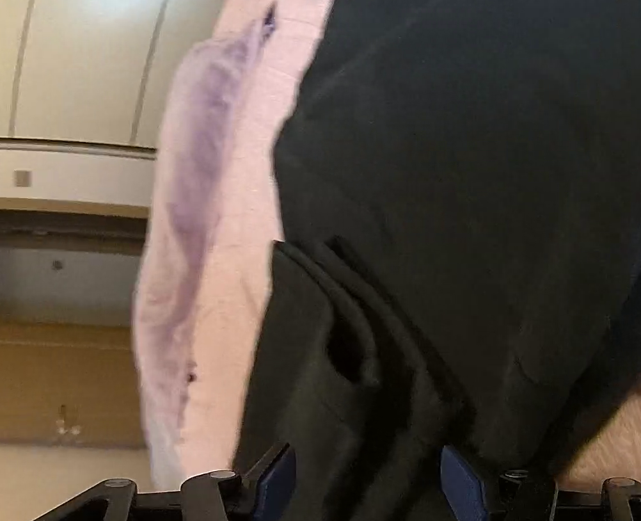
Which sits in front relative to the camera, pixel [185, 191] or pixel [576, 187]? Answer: pixel [576, 187]
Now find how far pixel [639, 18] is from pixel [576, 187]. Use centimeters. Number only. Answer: 5.2
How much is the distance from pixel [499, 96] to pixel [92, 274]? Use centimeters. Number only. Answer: 336.9
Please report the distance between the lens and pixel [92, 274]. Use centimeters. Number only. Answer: 307.9
